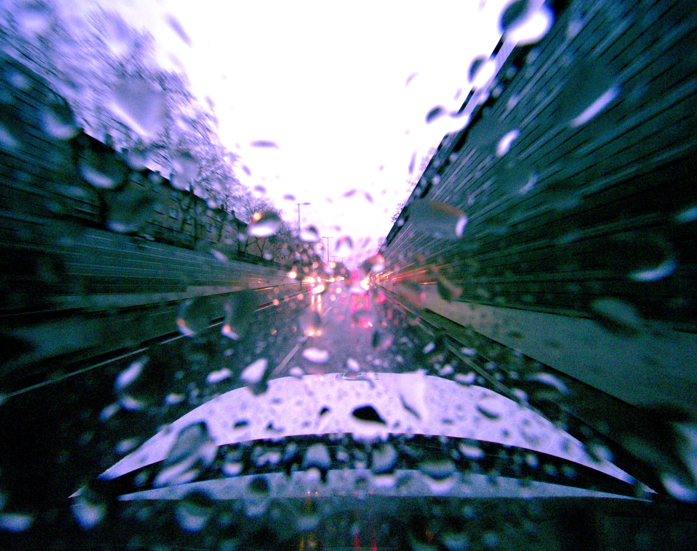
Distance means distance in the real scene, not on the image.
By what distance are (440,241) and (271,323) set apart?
6.33m

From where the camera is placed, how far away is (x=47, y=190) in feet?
15.3

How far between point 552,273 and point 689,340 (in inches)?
66.6

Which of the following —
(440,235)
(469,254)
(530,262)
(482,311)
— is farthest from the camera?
(440,235)

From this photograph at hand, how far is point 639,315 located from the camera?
2652 mm

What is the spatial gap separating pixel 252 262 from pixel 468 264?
32236 millimetres

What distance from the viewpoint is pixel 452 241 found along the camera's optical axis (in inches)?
303

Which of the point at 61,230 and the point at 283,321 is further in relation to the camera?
the point at 283,321

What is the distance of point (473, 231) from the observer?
248 inches

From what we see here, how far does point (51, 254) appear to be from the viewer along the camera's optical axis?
4.71m

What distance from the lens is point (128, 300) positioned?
15.8 metres

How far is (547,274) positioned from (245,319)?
979cm

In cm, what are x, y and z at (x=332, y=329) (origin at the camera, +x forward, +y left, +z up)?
(765, 62, -161)

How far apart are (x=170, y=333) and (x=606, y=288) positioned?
8.61 meters

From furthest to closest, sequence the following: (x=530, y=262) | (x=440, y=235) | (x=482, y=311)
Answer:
(x=440, y=235) → (x=482, y=311) → (x=530, y=262)

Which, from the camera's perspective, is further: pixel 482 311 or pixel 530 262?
pixel 482 311

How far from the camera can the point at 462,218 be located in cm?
689

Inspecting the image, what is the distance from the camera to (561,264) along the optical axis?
3624mm

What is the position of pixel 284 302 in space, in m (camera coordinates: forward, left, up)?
(16.00, 4.26, -1.71)

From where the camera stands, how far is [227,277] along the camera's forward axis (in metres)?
28.0

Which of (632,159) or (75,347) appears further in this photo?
(75,347)

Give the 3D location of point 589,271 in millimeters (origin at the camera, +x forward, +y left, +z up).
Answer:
(3208, -2898, 28)

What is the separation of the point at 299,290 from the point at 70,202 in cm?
2099
